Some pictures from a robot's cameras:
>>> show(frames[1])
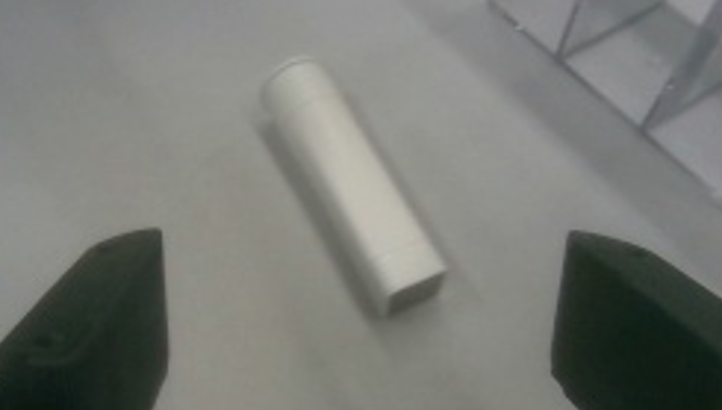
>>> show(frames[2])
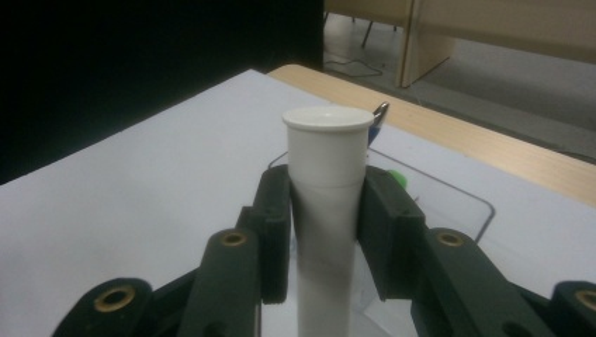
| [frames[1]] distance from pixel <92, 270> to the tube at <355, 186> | 4.6 in |
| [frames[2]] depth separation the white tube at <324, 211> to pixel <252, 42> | 40.1 in |
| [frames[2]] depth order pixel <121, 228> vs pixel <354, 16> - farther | Pixel <354, 16> |
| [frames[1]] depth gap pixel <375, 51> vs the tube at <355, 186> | 2.4 in |
